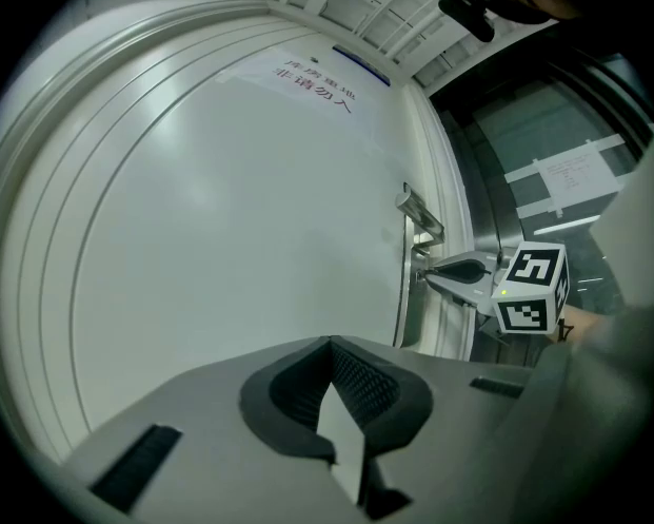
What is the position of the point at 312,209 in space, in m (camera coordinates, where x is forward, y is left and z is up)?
(0.192, 0.019, 0.066)

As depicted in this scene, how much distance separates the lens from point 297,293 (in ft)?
0.561

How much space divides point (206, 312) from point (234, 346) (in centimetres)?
4.2

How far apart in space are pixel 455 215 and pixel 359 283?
13.02 inches

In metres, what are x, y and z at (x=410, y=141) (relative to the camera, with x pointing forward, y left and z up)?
(0.368, -0.246, 0.356)

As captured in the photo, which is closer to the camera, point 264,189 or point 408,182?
point 264,189

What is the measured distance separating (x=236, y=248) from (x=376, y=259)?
0.187m

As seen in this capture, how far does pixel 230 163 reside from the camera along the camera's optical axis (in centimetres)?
14.8

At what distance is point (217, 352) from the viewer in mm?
125

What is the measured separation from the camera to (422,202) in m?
0.325

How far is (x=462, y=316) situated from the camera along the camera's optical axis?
0.271 m

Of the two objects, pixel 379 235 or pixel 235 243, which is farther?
pixel 379 235

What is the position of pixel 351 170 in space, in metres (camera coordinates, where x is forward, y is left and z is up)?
(0.233, -0.039, 0.148)

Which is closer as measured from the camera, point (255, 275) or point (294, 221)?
point (255, 275)

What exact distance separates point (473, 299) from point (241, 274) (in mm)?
279

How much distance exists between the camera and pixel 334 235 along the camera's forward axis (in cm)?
20.2

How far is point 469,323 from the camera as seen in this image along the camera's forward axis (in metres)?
0.274

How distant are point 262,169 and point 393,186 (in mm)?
242

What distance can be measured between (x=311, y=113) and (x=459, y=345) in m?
0.536

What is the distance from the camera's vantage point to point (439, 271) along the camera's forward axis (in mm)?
226

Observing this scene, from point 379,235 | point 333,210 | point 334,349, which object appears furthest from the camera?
point 379,235

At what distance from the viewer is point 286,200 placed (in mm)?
177

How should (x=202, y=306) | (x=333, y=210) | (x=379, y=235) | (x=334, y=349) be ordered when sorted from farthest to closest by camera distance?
(x=379, y=235)
(x=333, y=210)
(x=202, y=306)
(x=334, y=349)
